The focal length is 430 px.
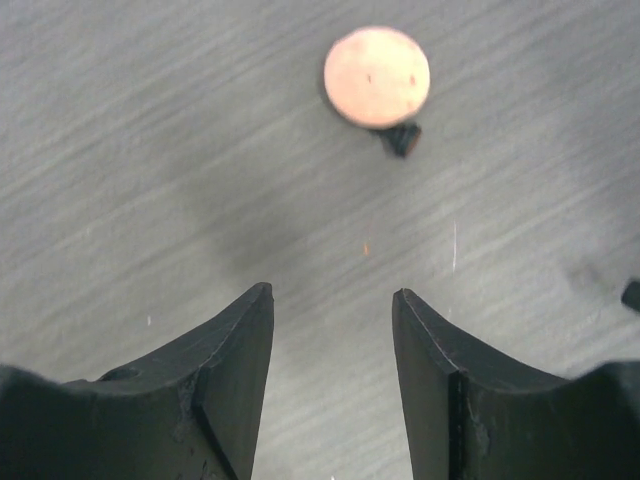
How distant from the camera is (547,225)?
25.9cm

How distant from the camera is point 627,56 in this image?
253 mm

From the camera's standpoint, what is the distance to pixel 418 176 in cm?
25.9

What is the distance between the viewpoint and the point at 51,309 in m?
0.268

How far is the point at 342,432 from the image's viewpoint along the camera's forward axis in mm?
268

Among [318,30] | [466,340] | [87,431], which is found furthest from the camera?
[318,30]

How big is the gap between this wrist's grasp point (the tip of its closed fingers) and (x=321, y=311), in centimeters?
11.8

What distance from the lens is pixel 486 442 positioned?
2.18 inches

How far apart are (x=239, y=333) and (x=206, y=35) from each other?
218 mm

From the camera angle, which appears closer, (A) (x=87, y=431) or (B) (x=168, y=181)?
(A) (x=87, y=431)

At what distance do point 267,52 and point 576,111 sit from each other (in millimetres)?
190

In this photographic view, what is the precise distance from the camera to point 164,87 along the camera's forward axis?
0.851 feet

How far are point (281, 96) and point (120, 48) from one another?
98mm

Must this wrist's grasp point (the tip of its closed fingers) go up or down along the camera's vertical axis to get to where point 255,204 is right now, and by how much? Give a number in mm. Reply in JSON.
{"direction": "up", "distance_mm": 41}

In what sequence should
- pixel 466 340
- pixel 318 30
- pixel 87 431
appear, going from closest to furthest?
pixel 87 431, pixel 466 340, pixel 318 30

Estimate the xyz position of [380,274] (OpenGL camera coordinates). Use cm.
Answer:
(3.7, -2.1, -26.2)

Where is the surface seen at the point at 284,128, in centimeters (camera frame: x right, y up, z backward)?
(-2.1, 6.6, -26.0)

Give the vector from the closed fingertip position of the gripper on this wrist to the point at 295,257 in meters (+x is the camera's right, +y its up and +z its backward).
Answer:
(-0.018, 0.009, -0.114)

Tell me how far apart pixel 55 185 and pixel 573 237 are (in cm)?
31.6

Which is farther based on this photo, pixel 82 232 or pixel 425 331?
pixel 82 232

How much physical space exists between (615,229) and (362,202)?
0.158 meters

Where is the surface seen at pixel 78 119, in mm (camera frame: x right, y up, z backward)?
(-142, 71, -262)

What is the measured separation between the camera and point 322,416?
268mm

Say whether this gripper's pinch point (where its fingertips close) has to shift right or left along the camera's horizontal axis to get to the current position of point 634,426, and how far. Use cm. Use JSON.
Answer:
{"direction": "right", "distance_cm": 2.0}

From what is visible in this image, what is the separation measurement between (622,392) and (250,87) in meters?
0.257

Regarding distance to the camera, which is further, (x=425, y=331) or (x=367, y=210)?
(x=367, y=210)

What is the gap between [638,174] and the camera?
10.07 inches
